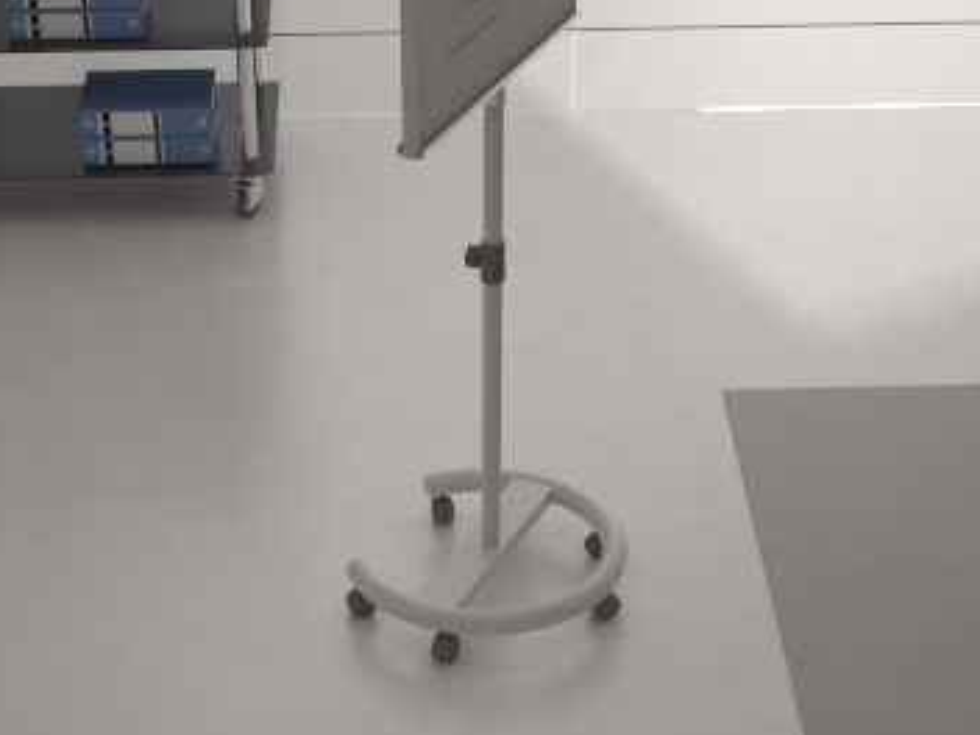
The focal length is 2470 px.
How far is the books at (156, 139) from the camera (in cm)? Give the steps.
Edges: (80, 141), (217, 137)
Actual span ≈ 33.8 cm
Span in pixels = √((217 - 80)² + (141 - 137)²) = 137 px
Distance from the camera = focal length × actual span / span in pixels = 2470 × 33.8 / 137 = 609.4 cm
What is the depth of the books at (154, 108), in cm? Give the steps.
Edges: (78, 105), (214, 104)
Actual span ≈ 33.3 cm
Span in pixels = √((214 - 78)² + (105 - 104)²) = 136 px
Distance from the camera = focal length × actual span / span in pixels = 2470 × 33.3 / 136 = 604.8 cm
